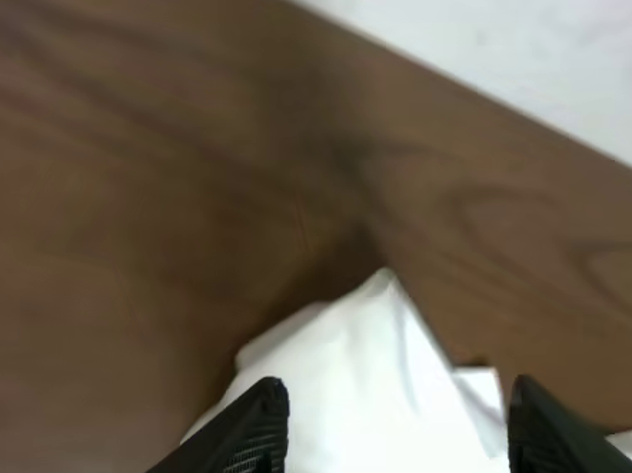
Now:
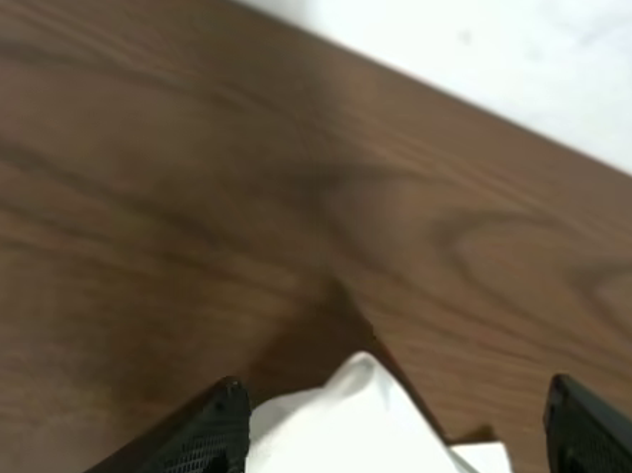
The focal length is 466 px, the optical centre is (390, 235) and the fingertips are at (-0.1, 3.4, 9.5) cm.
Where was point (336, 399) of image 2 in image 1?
[359, 299]
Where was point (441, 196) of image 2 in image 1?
[453, 170]
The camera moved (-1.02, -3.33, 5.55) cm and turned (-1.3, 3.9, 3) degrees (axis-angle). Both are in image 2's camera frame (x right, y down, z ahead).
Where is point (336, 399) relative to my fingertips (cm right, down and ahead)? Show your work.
Same point in image 1: (359, 299)
Lens distortion: small
Corrected for the turn = (359, 299) rotated by (1.3, -3.9, -3) degrees = (330, 291)
Shift in y = 291 - 399 = -108 px
Pixels from centre = 291 - 235 = 56 px
Depth = (focal length * move down - pixels from centre * move ahead) / shift = (466 * (-3.33) - 56 * 5.55) / (-108) = (-1551.78 - 310.8) / (-108) = -1862.58 / (-108) = 17.2 cm
Right of the camera = (x - centre x) * depth / focal length = (336 - 390) * 17.2 / 466 = -2.0 cm
Down from the camera = (y - centre y) * depth / focal length = (399 - 235) * 17.2 / 466 = 6.1 cm
From the fingertips = (right, down, depth) - fingertips = (-2.0, 6.1, 17.2) - (-0.1, 3.4, 9.5) = (-1.9, 2.7, 7.7) cm
Between the fingers? no
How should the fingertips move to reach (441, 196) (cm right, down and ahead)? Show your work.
Same point in image 1: (453, 170)
Lens distortion: small
Corrected for the turn = (453, 170) rotated by (1.3, -3.9, -3) degrees = (417, 157)
Shift in y = 157 - 196 = -39 px
Pixels from centre = 157 - 235 = -78 px
Depth = (focal length * move down - pixels from centre * move ahead) / shift = (466 * (-3.33) - (-78) * 5.55) / (-39) = (-1551.78 - (-432.9)) / (-39) = -1118.88 / (-39) = 28.7 cm
Right of the camera = (x - centre x) * depth / focal length = (441 - 390) * 28.7 / 466 = 3.1 cm
Down from the camera = (y - centre y) * depth / focal length = (196 - 235) * 28.7 / 466 = -2.4 cm
From the fingertips = (right, down, depth) - fingertips = (3.1, -2.4, 28.7) - (-0.1, 3.4, 9.5) = (3.2, -5.8, 19.2) cm
Between the fingers? no
